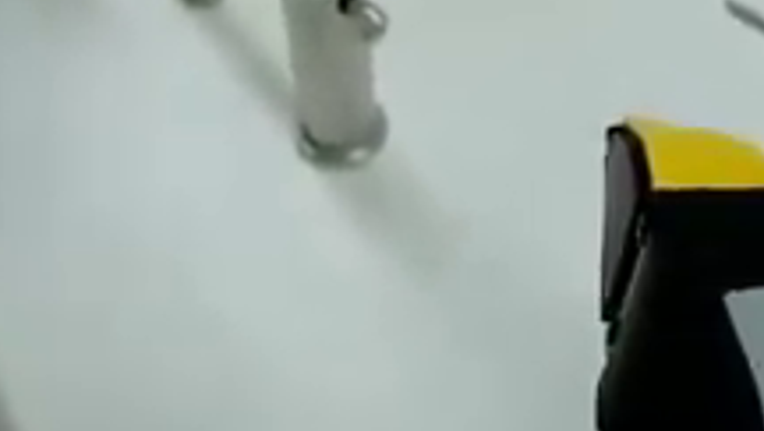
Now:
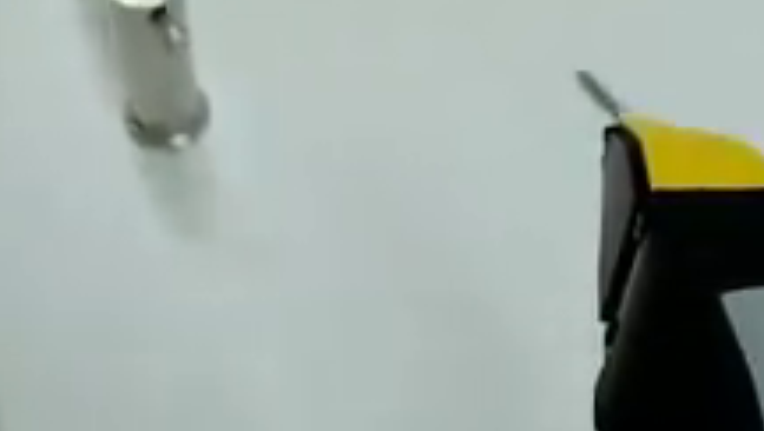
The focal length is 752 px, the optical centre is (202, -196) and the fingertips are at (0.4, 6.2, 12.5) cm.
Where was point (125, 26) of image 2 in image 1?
[306, 30]
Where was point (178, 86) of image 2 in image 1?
[357, 96]
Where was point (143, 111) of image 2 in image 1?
[318, 128]
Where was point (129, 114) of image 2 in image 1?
[301, 133]
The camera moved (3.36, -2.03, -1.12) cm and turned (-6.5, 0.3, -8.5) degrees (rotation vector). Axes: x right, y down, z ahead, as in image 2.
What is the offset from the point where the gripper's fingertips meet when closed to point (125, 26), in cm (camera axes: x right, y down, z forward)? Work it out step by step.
In image 1: (306, 30)
Lens distortion: small
Without the rotation = (306, 30) rotated by (6.5, -0.3, 8.5) degrees = (272, -48)
Parallax in x = 272 - 125 = 147 px
Pixels from centre = 272 - 202 = 70 px
Depth = (focal length * move right - pixels from centre * move ahead) / parallax = (752 * 3.36 - 70 * (-1.12)) / 147 = (2526.72 - (-78.4)) / 147 = 2605.12 / 147 = 17.7 cm
Right of the camera ~ -1.9 cm
Down from the camera ~ 5.5 cm
Offset = (right, down, depth) - fingertips = (-1.9, 5.5, 17.7) - (0.4, 6.2, 12.5) = (-2.3, -0.7, 5.2) cm
Would closing now pinch that exact spot? no
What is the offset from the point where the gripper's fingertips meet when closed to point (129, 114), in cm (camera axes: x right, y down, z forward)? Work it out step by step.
In image 1: (301, 133)
Lens distortion: large, but it has little effect on this depth
Without the rotation = (301, 133) rotated by (6.5, -0.3, 8.5) degrees = (251, 46)
Parallax in x = 251 - 129 = 122 px
Pixels from centre = 251 - 202 = 49 px
Depth = (focal length * move right - pixels from centre * move ahead) / parallax = (752 * 3.36 - 49 * (-1.12)) / 122 = (2526.72 - (-54.88)) / 122 = 2581.6 / 122 = 21.2 cm
Right of the camera ~ -2.2 cm
Down from the camera ~ 9.3 cm
Offset = (right, down, depth) - fingertips = (-2.2, 9.3, 21.2) - (0.4, 6.2, 12.5) = (-2.6, 3.1, 8.7) cm
Would closing now pinch that exact spot? no
